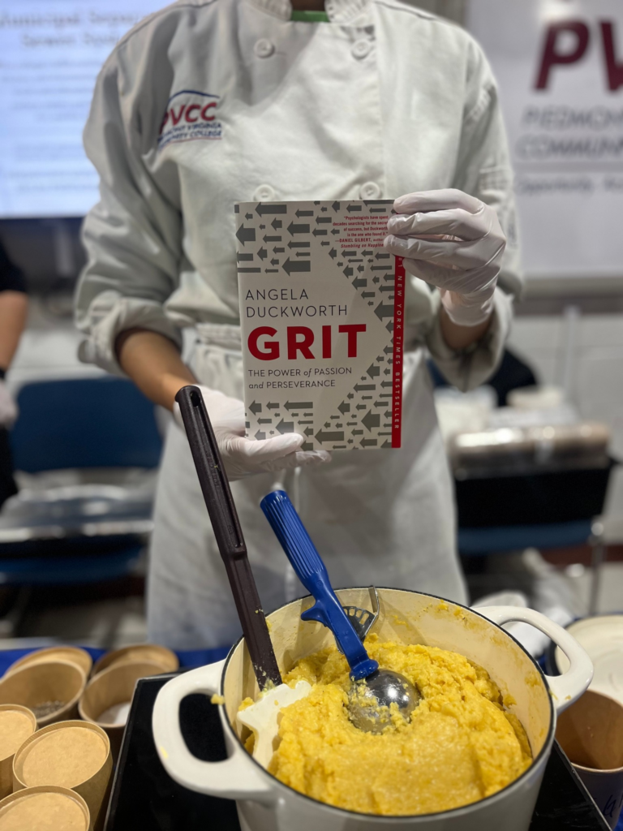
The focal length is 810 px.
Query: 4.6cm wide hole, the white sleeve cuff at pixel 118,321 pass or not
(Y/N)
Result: N
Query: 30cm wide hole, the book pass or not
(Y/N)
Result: Y
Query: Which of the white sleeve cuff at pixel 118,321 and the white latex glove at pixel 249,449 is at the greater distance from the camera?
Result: white sleeve cuff
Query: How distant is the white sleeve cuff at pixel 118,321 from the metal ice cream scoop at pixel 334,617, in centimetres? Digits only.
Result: 45.5
